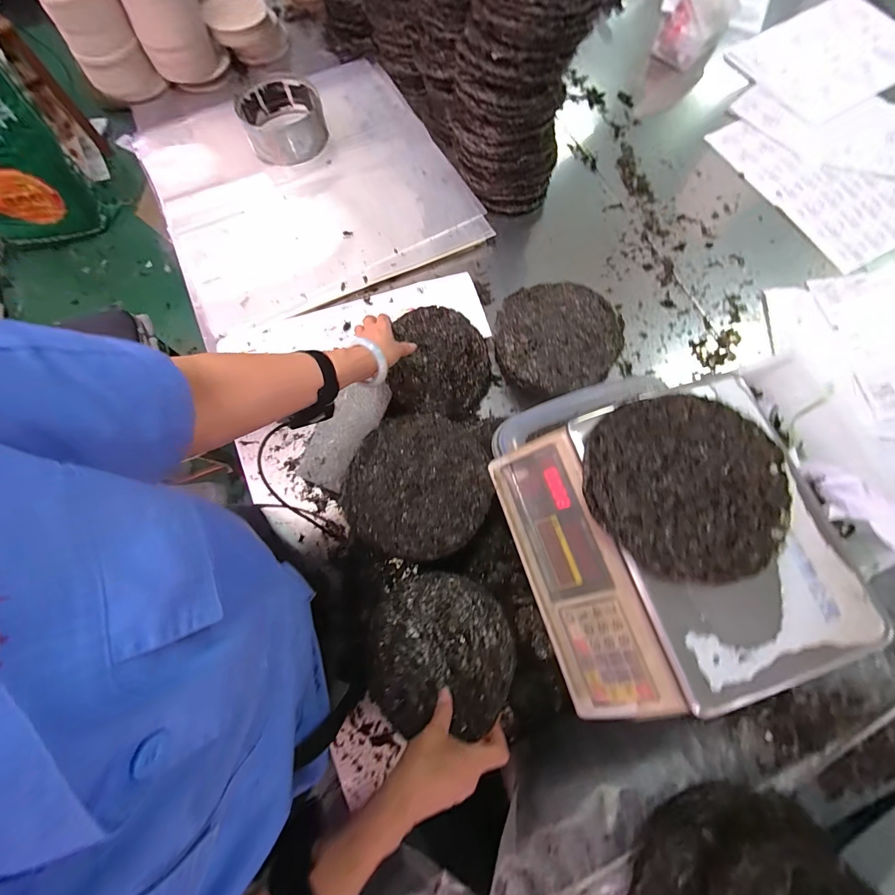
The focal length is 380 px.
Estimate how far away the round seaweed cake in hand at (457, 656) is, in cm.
50.0
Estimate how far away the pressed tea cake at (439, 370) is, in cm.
72.4
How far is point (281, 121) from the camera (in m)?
0.86
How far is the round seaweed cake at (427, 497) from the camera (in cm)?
54.4
